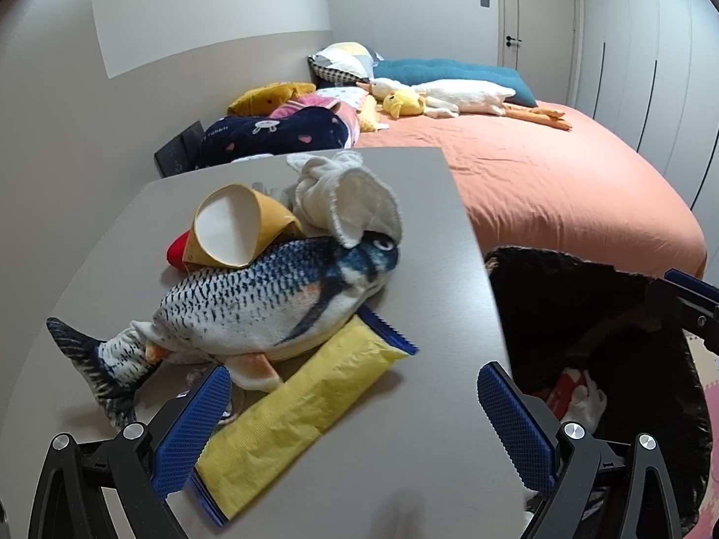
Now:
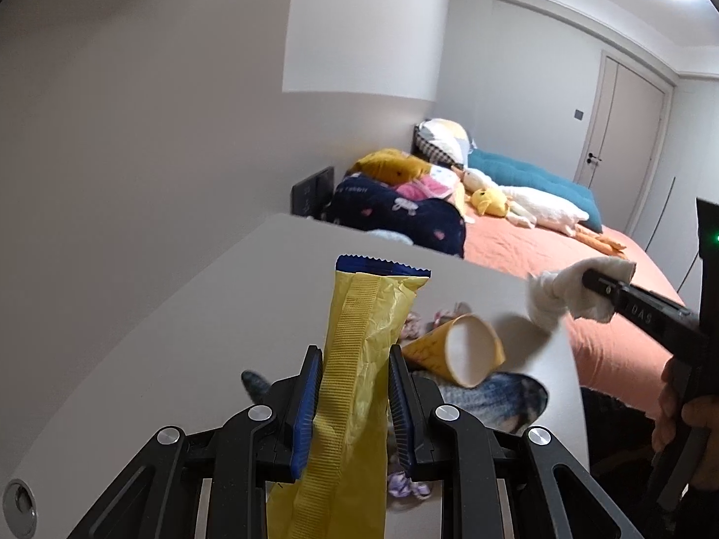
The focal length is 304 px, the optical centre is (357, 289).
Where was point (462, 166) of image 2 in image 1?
[368, 79]
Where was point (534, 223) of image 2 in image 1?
[457, 111]
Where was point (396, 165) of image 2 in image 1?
[264, 94]
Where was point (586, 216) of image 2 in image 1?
[512, 91]
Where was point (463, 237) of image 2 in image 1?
[338, 134]
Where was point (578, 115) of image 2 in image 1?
[485, 3]
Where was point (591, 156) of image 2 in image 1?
[509, 39]
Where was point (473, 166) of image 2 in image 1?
[379, 76]
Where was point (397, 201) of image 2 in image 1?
[257, 124]
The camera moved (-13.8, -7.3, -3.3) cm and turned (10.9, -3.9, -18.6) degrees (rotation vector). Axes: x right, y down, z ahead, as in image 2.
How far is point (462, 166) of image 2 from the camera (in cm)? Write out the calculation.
In image 1: (368, 79)
Lens distortion: too large to triangulate
Estimated depth ≈ 161.8 cm
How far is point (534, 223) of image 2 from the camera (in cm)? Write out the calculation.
In image 1: (457, 111)
Lens distortion: too large to triangulate
Estimated depth ≈ 136.0 cm
